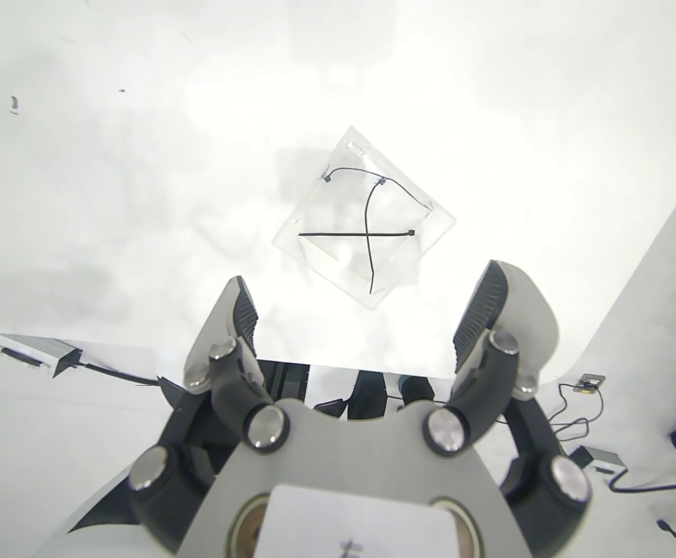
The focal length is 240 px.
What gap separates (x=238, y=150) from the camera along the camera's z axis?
18.2 cm

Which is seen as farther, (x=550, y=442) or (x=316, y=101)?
(x=316, y=101)

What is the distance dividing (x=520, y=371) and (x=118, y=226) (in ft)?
0.966

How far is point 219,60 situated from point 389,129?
0.410 feet

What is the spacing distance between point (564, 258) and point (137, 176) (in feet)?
1.247

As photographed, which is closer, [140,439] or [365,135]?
[365,135]

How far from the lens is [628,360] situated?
1153mm

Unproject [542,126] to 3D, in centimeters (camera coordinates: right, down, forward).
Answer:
(14.1, -10.3, 18.0)

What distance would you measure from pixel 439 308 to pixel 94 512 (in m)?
0.486

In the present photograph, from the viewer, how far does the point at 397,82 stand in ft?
0.548

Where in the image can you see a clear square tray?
(328, 264)

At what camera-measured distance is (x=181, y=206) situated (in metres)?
0.197

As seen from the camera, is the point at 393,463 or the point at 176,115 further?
the point at 176,115

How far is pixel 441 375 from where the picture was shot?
277 mm

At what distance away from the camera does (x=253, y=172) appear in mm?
188

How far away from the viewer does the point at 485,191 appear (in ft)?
0.649

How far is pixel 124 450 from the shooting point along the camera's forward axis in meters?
1.329

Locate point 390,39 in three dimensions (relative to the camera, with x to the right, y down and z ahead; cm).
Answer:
(2.2, -14.9, 15.8)
